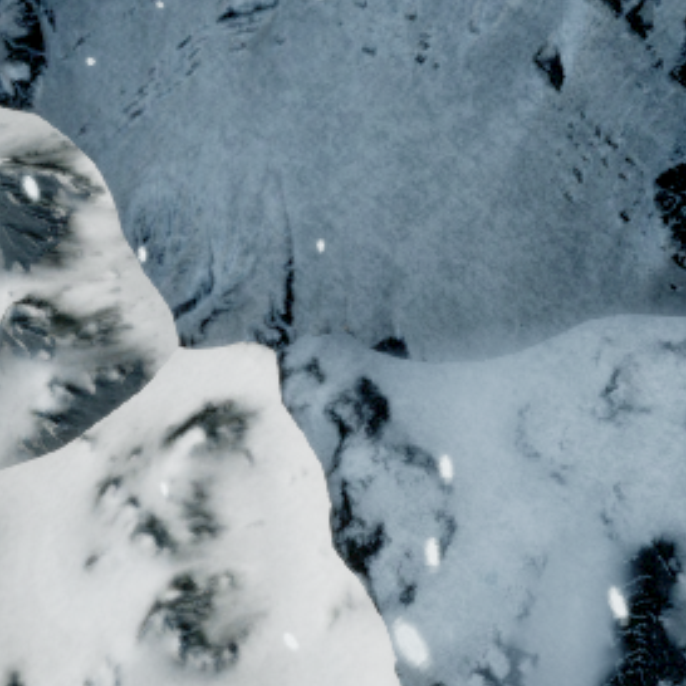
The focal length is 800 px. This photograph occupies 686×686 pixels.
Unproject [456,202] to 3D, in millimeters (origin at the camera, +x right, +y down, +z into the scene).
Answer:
(601, -735, 4044)

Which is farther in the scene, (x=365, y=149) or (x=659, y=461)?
(x=365, y=149)

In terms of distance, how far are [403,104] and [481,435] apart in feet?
5.92

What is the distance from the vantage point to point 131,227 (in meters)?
5.23

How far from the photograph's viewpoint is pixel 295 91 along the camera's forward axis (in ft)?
15.2

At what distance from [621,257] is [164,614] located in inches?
105

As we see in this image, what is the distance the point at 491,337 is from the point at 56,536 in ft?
8.05

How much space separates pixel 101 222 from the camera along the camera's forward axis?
527 cm

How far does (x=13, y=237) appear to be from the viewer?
16.4 feet

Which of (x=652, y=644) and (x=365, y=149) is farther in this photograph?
(x=365, y=149)

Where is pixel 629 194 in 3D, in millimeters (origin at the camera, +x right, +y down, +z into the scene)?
(1353, -699, 3560)

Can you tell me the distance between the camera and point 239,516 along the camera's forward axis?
4.25 meters

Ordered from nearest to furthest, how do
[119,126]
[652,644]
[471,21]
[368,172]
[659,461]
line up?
[652,644] → [659,461] → [471,21] → [368,172] → [119,126]

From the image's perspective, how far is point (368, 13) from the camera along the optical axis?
4.41m

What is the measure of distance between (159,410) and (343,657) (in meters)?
1.68

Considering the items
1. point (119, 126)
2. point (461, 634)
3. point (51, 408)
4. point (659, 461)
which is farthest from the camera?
point (119, 126)

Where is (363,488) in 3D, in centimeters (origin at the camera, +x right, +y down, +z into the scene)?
(13, 70, 409)

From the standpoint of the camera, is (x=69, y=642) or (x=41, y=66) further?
(x=41, y=66)

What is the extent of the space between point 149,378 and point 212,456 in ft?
2.55

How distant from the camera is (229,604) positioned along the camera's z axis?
405 cm

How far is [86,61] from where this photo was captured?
18.5ft

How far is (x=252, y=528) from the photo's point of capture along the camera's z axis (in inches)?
166

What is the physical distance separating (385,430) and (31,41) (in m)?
3.85
